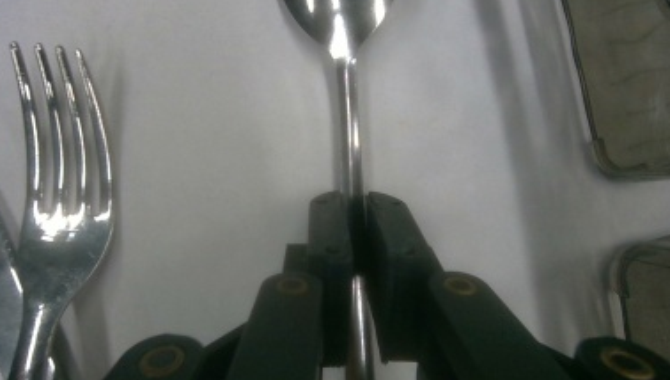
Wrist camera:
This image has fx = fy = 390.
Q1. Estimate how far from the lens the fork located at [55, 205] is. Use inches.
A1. 4.0

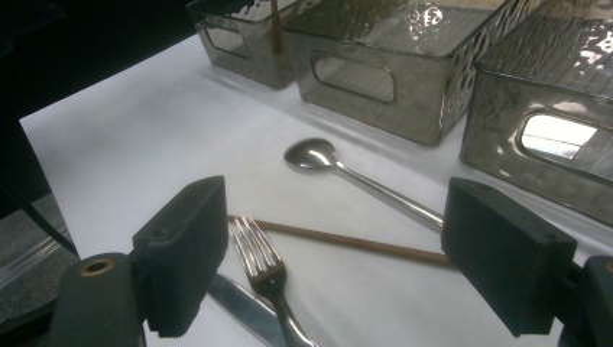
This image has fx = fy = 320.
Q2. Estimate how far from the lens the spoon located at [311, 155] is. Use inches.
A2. 10.5

